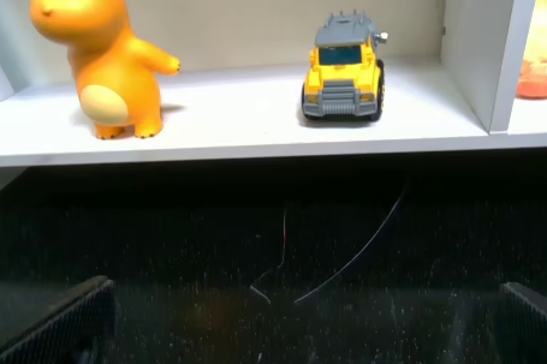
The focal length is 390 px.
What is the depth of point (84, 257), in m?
0.364
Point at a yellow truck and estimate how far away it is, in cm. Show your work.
Location: (344, 67)
Endpoints: (341, 116), (348, 13)
Apparent size = √((348 - 341)² + (116 - 13)²) = 103 px
Actual size ≈ 8.2 cm
Depth = focal length × actual size / apparent size = 390 × 8.2 / 103 = 31.0 cm
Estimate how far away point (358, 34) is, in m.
0.281
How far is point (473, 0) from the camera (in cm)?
30.8
